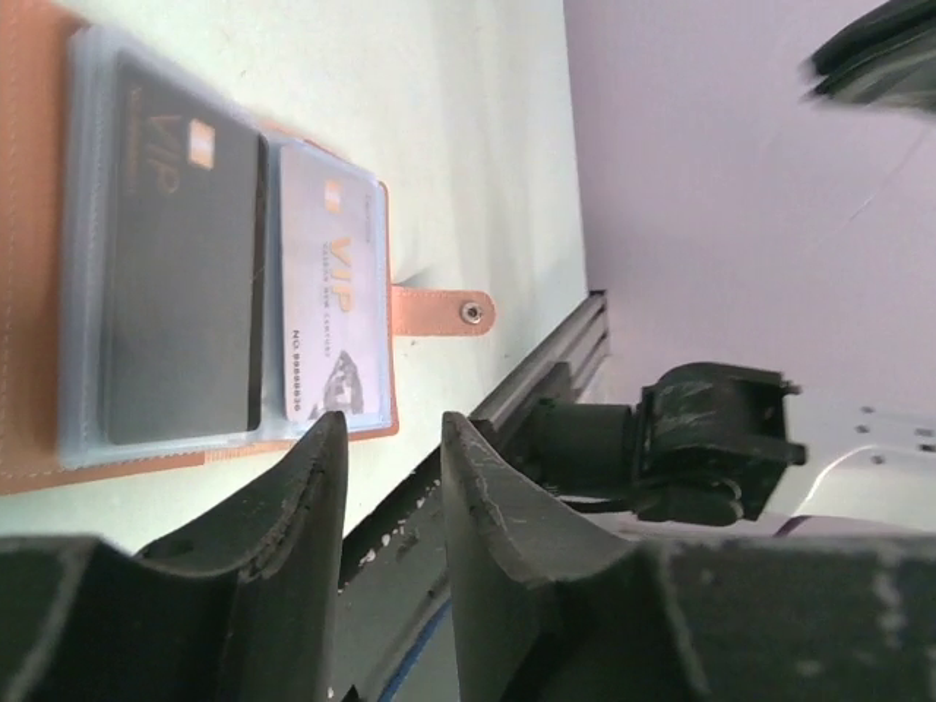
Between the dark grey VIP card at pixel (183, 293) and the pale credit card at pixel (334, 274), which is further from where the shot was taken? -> the pale credit card
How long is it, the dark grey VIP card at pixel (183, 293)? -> Maybe 8.8cm.
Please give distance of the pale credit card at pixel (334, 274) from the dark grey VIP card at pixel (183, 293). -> ~6.7cm
